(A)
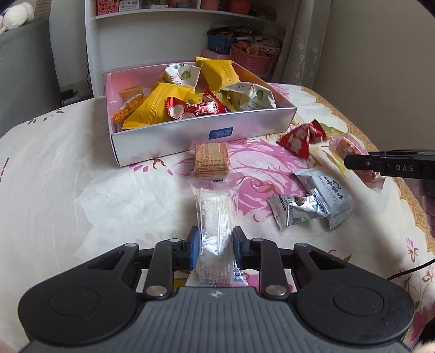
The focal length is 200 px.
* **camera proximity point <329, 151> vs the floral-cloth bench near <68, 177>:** the floral-cloth bench near <68, 177>
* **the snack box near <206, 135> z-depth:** 9.0 inches
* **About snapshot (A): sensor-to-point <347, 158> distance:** 8.1 inches
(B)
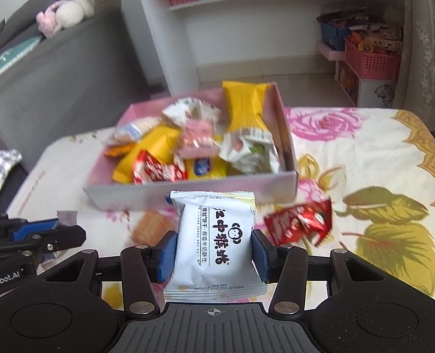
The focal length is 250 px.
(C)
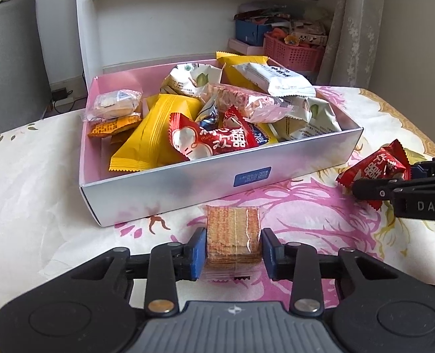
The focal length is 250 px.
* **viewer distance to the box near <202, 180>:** 6.9 inches
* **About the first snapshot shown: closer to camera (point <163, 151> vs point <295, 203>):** point <295, 203>
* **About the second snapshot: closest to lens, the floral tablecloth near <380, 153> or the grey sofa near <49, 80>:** the floral tablecloth
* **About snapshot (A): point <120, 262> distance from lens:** 2.9 inches
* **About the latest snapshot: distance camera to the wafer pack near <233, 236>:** 5.7 inches
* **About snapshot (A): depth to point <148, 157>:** 8.5 inches
